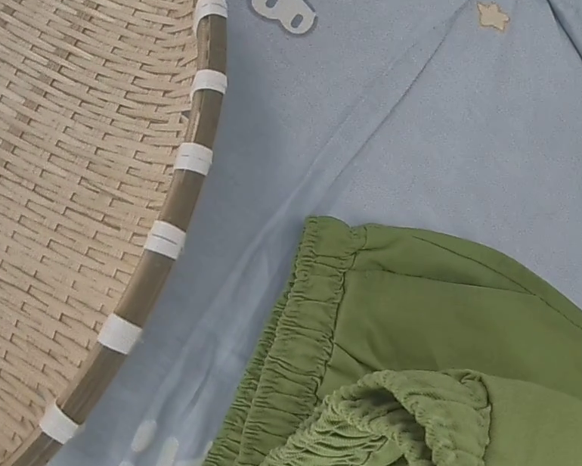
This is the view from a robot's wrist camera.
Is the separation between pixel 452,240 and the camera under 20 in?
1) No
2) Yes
2
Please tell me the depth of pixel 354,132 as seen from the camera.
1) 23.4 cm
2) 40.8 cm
1
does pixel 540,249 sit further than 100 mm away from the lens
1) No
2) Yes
2
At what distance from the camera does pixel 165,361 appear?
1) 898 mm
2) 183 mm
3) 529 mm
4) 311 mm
2
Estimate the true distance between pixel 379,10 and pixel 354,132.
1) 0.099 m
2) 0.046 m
1
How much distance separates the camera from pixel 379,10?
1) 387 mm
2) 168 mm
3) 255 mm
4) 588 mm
3
